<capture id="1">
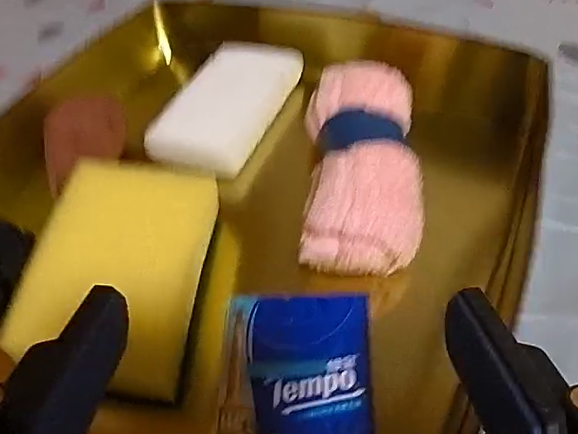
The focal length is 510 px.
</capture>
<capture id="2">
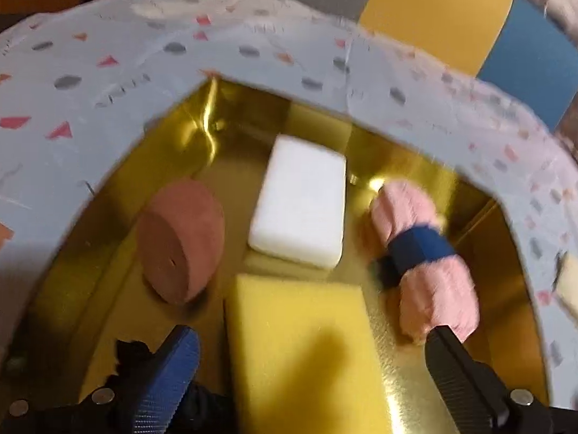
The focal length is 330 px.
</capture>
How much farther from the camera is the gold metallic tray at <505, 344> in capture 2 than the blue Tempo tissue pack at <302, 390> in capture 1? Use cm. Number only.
5.1
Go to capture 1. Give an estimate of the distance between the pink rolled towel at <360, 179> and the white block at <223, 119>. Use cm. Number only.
9.7
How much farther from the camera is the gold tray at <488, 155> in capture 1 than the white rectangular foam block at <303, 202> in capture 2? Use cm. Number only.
6.1
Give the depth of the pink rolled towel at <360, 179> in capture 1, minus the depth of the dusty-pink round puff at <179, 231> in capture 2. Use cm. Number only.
6.8
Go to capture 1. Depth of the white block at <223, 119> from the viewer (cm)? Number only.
27.4
